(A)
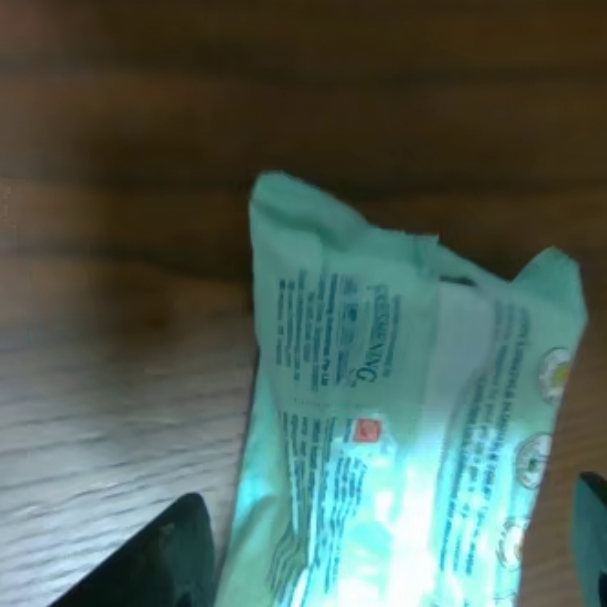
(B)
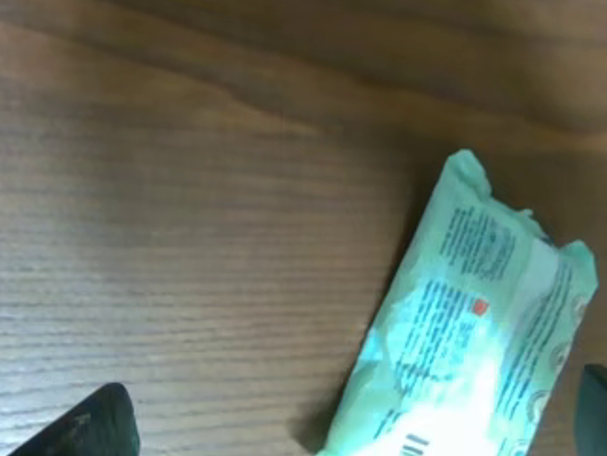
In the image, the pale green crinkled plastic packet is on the right.
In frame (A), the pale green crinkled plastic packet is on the right.
